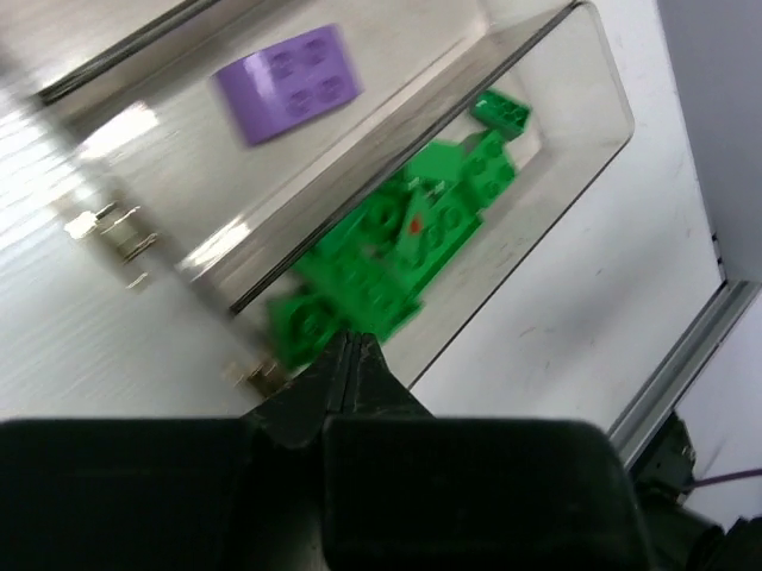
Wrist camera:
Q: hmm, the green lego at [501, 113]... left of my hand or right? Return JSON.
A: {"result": "right"}
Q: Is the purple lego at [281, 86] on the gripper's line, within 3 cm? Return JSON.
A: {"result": false}
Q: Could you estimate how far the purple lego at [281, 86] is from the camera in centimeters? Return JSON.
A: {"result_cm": 19.4}
